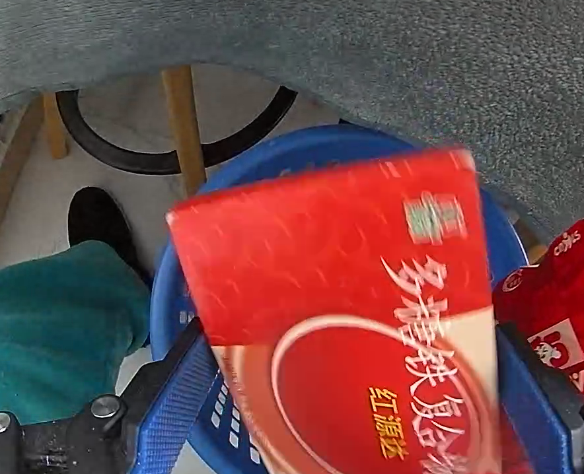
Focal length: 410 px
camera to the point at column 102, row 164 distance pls about 613 mm
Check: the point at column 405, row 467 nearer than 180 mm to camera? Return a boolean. true
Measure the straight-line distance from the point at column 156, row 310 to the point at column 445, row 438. about 167 mm
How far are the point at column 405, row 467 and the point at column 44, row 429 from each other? about 96 mm
